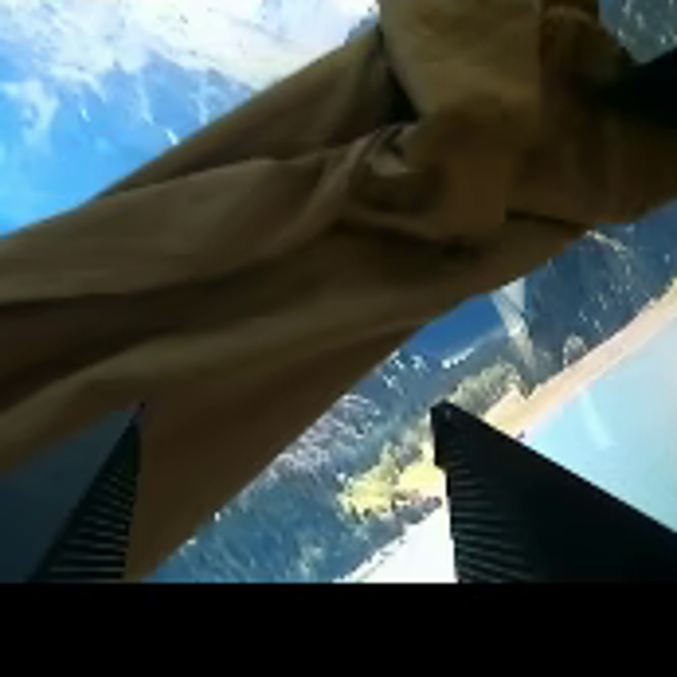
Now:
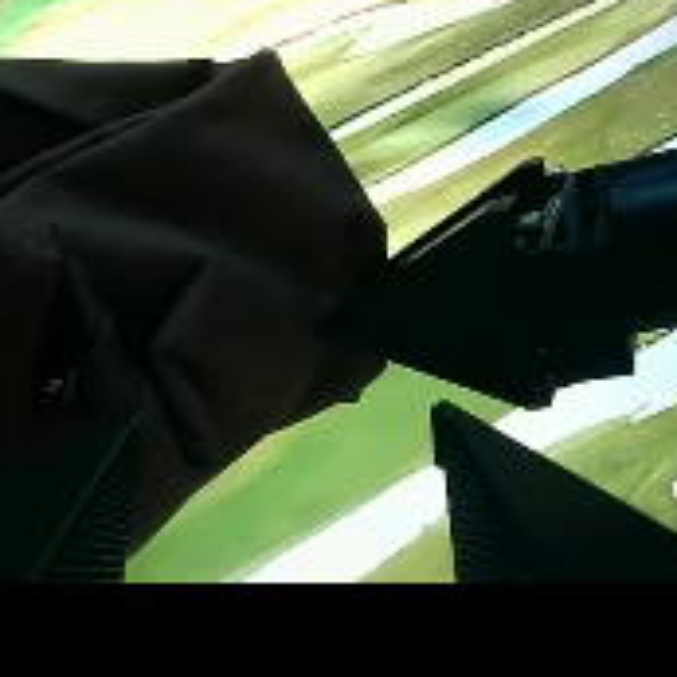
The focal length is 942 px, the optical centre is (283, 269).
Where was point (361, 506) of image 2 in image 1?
out of view
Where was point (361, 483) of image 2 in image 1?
out of view
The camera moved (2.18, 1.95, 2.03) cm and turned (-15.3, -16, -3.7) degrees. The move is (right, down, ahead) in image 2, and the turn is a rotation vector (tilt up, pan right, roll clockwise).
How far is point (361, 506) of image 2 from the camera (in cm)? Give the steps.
Match in image 1: out of view, so can't triangulate
Estimated depth ≈ 38.6 cm
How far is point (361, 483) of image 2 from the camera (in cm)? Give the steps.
Match in image 1: out of view, so can't triangulate
Estimated depth ≈ 38.6 cm
